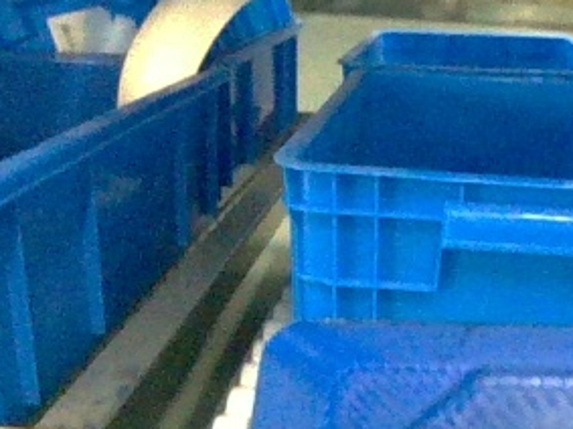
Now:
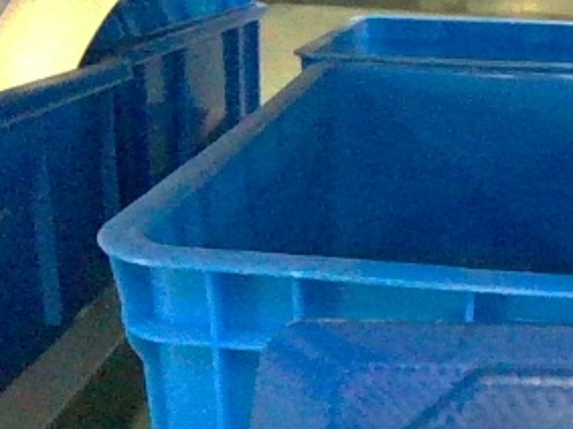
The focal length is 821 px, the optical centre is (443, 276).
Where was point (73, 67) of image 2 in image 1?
[194, 73]
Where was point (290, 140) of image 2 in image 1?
[346, 121]
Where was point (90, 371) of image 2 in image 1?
[219, 268]
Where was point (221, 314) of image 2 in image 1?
[338, 197]
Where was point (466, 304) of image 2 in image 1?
[459, 191]
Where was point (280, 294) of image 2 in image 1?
[368, 186]
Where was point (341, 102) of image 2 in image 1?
[373, 97]
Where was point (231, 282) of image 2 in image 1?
[343, 178]
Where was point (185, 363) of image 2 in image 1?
[317, 225]
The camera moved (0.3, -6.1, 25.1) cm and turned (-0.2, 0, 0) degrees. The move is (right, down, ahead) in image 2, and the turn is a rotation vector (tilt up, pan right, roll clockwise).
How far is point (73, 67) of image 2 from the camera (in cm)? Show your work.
Match in image 1: (194, 73)
Lens distortion: small
Corrected for the turn = (194, 73) rotated by (0.2, 0, 0) degrees = (194, 70)
Parallax in x = 194 - 73 = 121 px
Pixels from centre = 194 - 443 = -249 px
Depth = (focal length * move right - pixels from centre * move ahead) / parallax = (821 * 0.3 - (-249) * 25.1) / 121 = (246.3 - (-6249.9)) / 121 = 6496.2 / 121 = 53.7 cm
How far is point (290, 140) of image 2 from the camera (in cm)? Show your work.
Match in image 1: (346, 121)
Lens distortion: small
Corrected for the turn = (346, 121) rotated by (0.2, 0, 0) degrees = (346, 118)
Parallax in x = 346 - 290 = 56 px
Pixels from centre = 346 - 443 = -97 px
Depth = (focal length * move right - pixels from centre * move ahead) / parallax = (821 * 0.3 - (-97) * 25.1) / 56 = (246.3 - (-2434.7)) / 56 = 2681 / 56 = 47.9 cm
